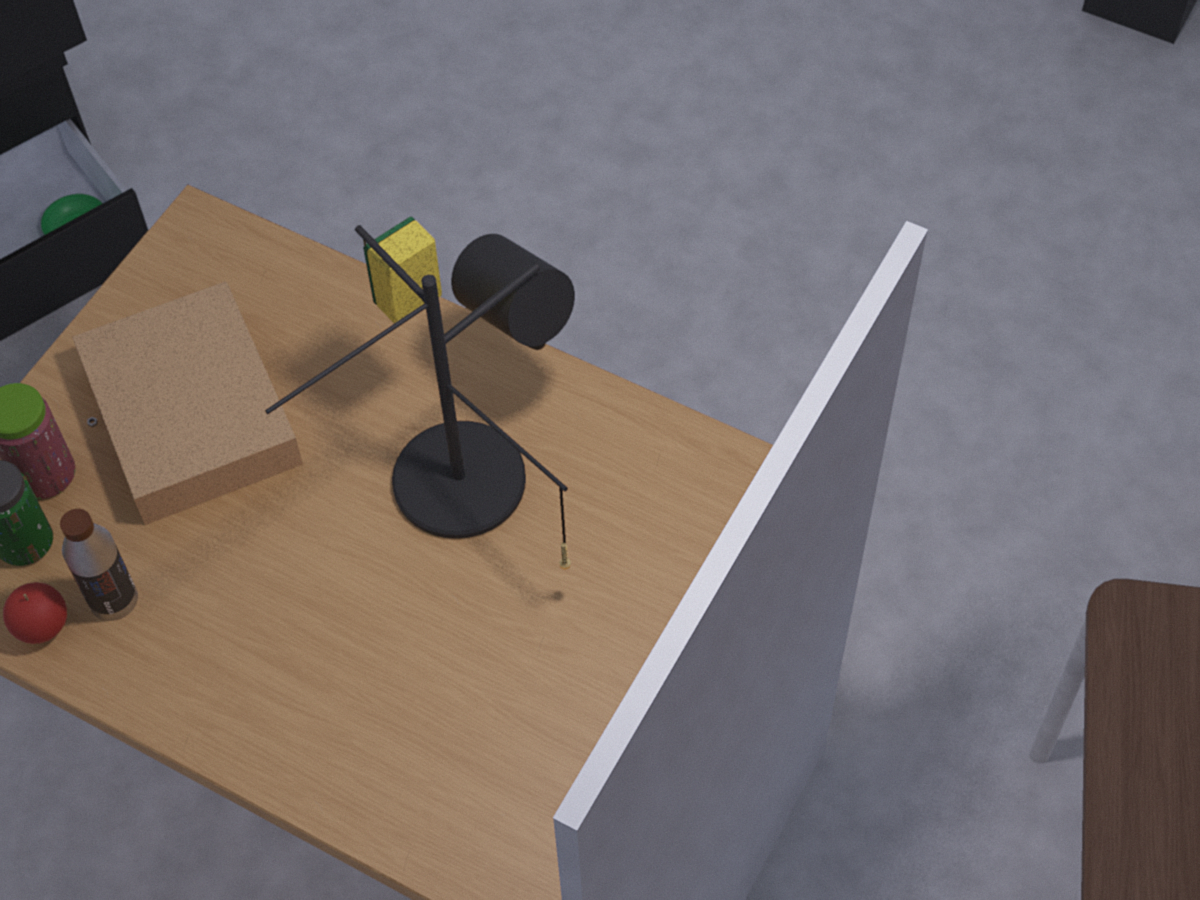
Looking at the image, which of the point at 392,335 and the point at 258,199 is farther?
the point at 258,199

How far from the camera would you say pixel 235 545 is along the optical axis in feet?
6.706

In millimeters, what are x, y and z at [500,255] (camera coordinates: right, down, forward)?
(-98, -193, 1936)

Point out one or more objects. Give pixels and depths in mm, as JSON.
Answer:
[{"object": "jar", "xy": [34, 440], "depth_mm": 1987}, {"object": "box", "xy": [187, 402], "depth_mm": 2075}]

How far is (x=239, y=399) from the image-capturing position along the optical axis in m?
2.076

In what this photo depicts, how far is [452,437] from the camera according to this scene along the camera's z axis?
199.2 centimetres

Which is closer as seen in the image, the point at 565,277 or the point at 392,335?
the point at 565,277

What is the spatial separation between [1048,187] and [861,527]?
1.274m

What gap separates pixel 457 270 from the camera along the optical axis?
1.958 m

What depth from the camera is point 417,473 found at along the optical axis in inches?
81.50

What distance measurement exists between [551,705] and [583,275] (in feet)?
4.194

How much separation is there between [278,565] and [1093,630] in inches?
36.63

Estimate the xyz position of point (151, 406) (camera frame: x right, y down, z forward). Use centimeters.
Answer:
(-47.5, -4.6, 207.3)

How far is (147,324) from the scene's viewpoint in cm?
213.0

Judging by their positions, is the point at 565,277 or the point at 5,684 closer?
the point at 565,277

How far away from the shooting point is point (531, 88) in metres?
3.315

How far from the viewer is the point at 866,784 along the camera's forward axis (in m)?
2.640

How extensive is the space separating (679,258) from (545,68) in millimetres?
466
